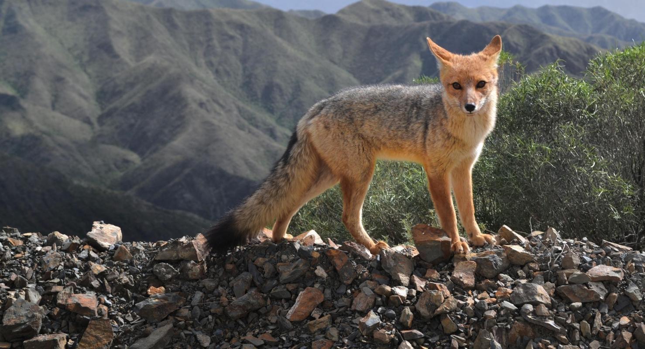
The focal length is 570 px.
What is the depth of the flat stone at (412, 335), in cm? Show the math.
Endpoints: (402, 336), (423, 333)
True size: about 20.3 cm
Size in pixels = sqrt((423 - 402)^2 + (336 - 333)^2) = 21 px
Distance from the camera = focal length * true size / size in pixels = 570 * 20.3 / 21 = 551.0 cm
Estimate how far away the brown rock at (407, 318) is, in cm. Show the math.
Endpoints: (409, 307), (404, 327)
True size: about 19.6 cm
Size in pixels = sqrt((409 - 404)^2 + (327 - 307)^2) = 21 px
Distance from the camera = focal length * true size / size in pixels = 570 * 19.6 / 21 = 532.0 cm
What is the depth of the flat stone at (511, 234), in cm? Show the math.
Endpoints: (500, 227), (525, 244)
True size: about 36.0 cm
Size in pixels = sqrt((525 - 500)^2 + (244 - 227)^2) = 30 px
Distance from the camera = focal length * true size / size in pixels = 570 * 36.0 / 30 = 684.0 cm
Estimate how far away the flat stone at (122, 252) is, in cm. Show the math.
Endpoints: (113, 256), (132, 256)
True size: about 23.7 cm
Size in pixels = 132 - 113 = 19 px
Distance from the camera = focal length * true size / size in pixels = 570 * 23.7 / 19 = 711.0 cm
